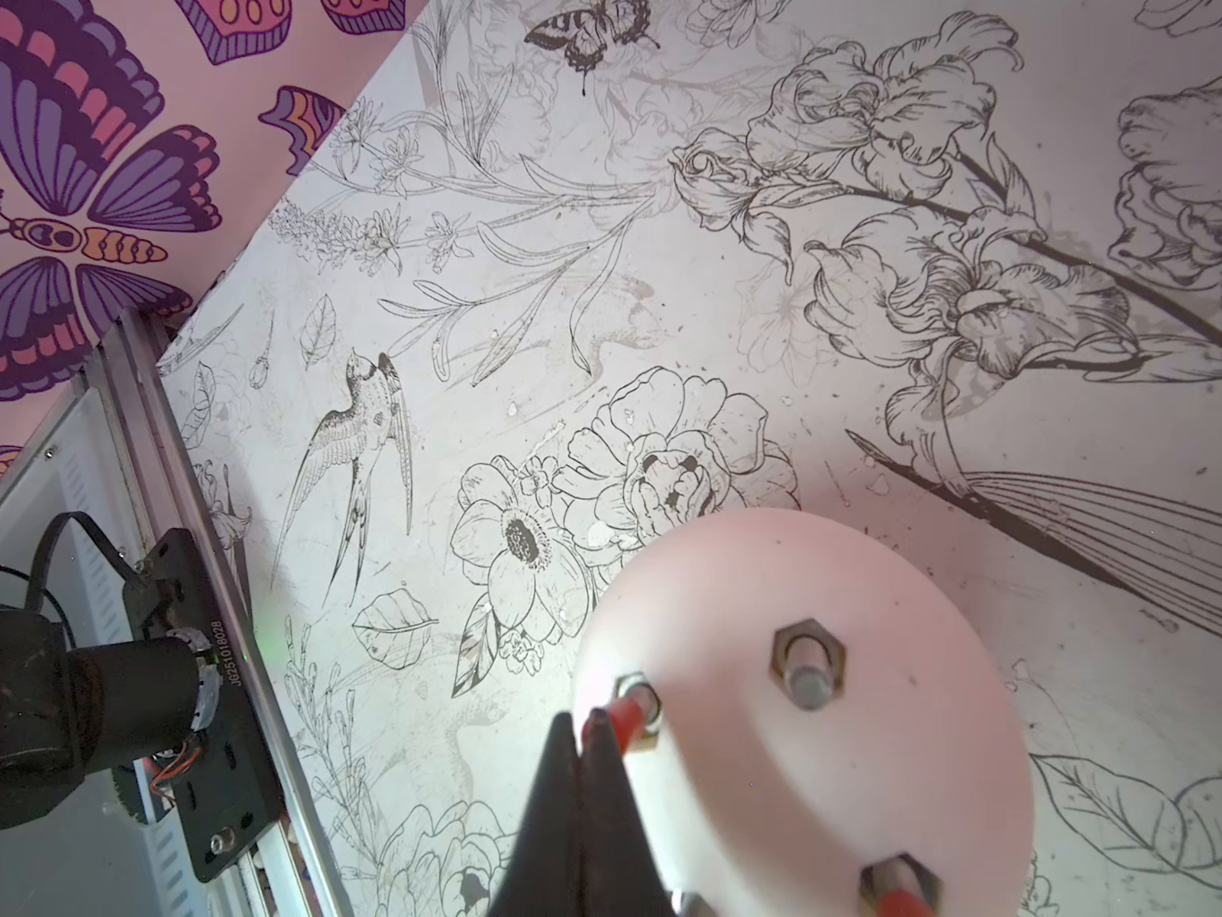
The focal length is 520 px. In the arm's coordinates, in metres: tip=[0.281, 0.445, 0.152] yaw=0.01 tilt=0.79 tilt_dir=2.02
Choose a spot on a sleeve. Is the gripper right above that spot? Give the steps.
Sleeve: pixel (626, 712)
Going straight down, the gripper lands at: (621, 714)
Gap right in the picture ~ 0.002 m
Gap up in the picture ~ 0.002 m
Picture right, in the arm's axes = (cos(yaw), sin(yaw)) = (cos(0.01), sin(0.01)) = (1.000, 0.010)
Picture up, in the arm's axes = (-sin(yaw), cos(yaw)) = (-0.010, 1.000)
Move = gap right * picture right + gap up * picture up = 0.002 * (1.000, 0.010) + 0.002 * (-0.010, 1.000) = (0.002, 0.002) m
New position = tip + move = (0.281, 0.445) + (0.002, 0.002) = (0.283, 0.447) m
Length of the move = sqrt(0.002**2 + 0.002**2) = 0.003 m
Lined up (within 0.02 m)? 0.003 < 0.02, so yes
